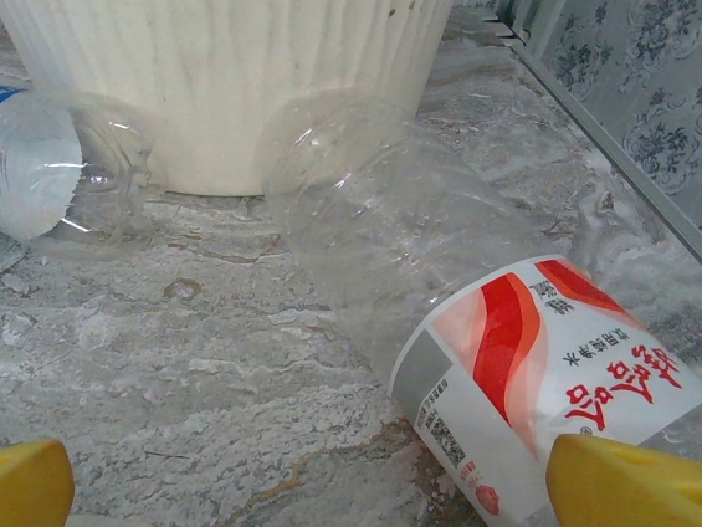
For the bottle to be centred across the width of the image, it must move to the right.
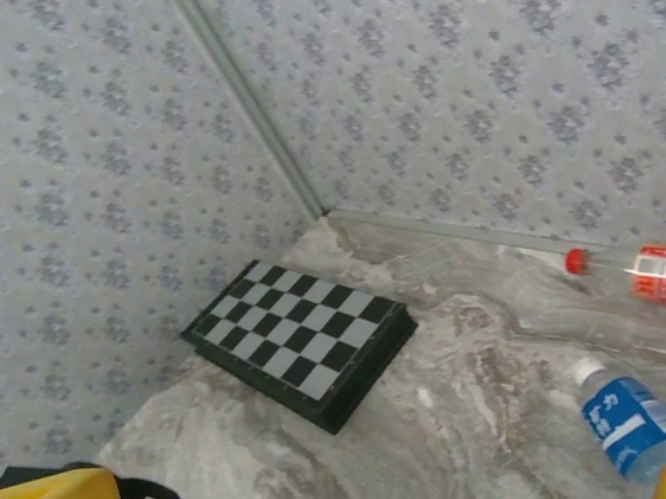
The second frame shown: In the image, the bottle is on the right.
